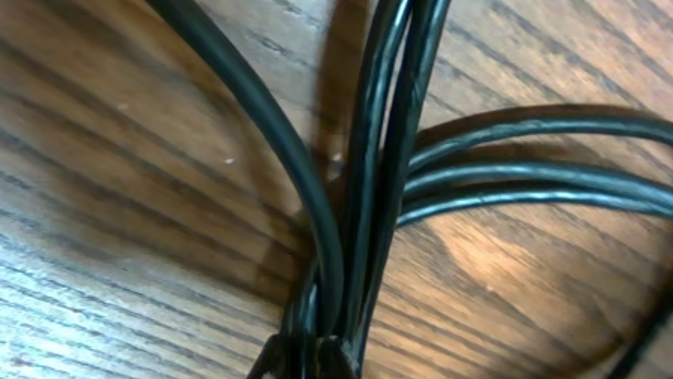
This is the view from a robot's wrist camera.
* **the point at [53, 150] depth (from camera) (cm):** 7
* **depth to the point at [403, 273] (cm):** 11
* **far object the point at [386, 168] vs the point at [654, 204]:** point at [654, 204]
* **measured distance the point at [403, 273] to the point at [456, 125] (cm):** 3
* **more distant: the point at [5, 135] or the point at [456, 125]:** point at [456, 125]
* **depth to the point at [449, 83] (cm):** 9
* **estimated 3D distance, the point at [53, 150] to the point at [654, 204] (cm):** 12
